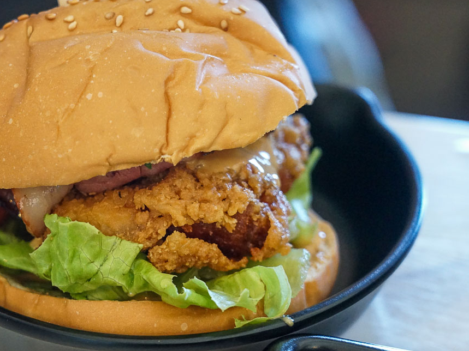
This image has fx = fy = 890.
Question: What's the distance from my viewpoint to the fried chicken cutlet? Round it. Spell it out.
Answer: Twenty-six centimetres.

